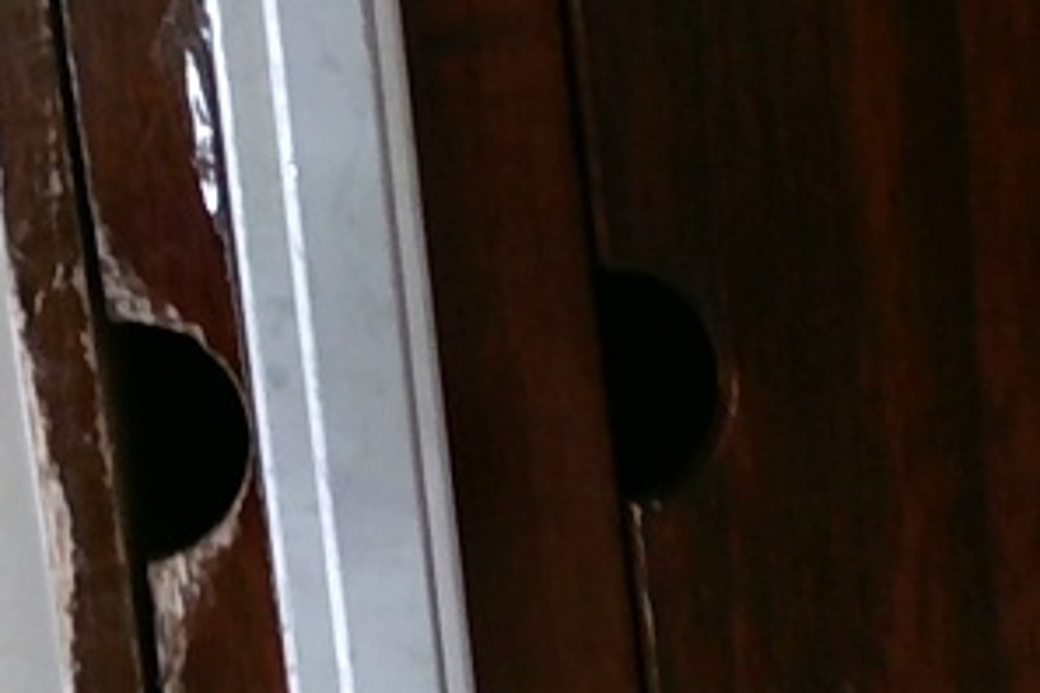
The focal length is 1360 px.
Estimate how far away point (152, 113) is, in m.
0.22
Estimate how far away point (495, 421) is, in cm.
22.5
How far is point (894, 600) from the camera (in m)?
0.23
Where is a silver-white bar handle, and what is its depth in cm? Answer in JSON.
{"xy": [341, 435], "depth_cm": 20.9}
